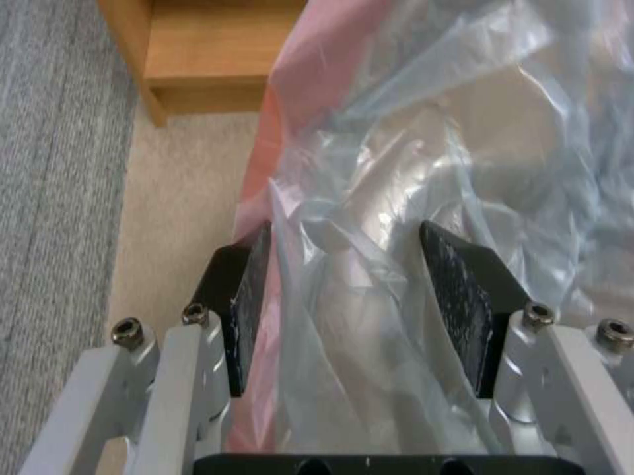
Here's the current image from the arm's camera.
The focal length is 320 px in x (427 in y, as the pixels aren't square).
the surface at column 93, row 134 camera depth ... 17.0in.
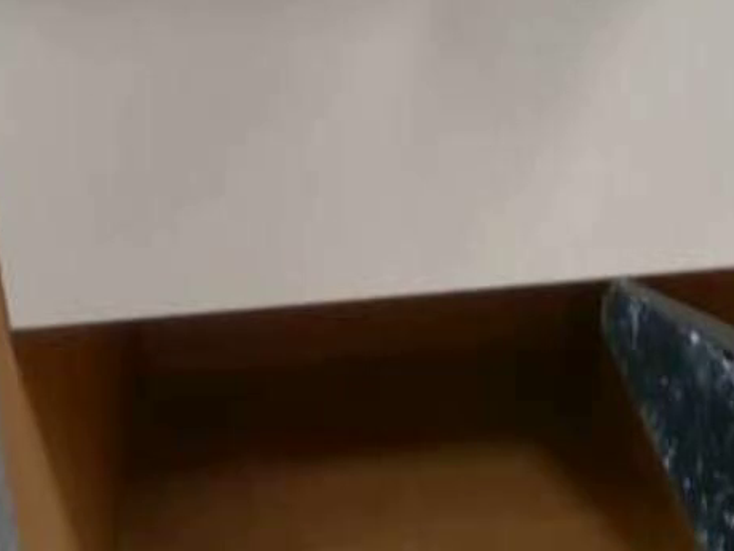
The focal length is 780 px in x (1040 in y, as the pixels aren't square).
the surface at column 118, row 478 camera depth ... 20.8in.
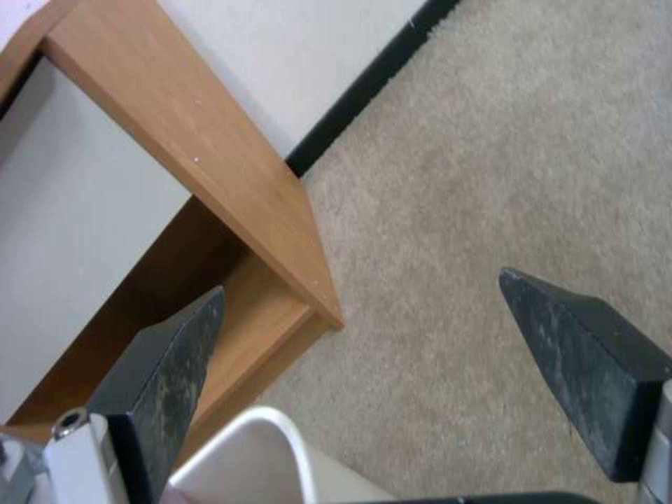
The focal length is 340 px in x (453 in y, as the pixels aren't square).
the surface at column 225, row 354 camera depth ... 23.4in.
